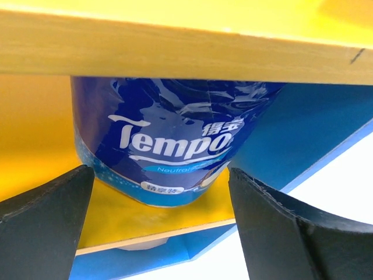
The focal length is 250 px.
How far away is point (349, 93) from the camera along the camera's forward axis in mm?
112

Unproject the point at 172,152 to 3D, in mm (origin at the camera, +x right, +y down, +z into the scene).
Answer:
(-6, 6, 110)

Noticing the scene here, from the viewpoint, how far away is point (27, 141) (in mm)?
158

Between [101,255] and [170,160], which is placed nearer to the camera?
[170,160]

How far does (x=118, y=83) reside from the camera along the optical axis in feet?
0.283

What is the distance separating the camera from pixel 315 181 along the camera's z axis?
0.427 metres

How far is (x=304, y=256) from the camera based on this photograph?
6.7 centimetres

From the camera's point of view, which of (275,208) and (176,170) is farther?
(176,170)

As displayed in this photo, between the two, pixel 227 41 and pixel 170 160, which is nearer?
pixel 227 41

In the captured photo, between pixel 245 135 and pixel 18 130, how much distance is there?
144 millimetres

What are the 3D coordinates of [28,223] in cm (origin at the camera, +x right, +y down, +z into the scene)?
(-5.2, 2.7, 7.9)

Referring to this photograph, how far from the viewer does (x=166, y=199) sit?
146 millimetres

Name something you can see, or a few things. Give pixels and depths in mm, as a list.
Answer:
- blue-wrapped roll (173, 140): 103 mm

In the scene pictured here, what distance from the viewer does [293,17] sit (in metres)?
0.063

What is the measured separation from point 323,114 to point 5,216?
0.443 feet

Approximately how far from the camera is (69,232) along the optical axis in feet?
0.367

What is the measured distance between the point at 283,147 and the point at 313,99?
0.032 meters

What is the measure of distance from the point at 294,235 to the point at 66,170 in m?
0.139
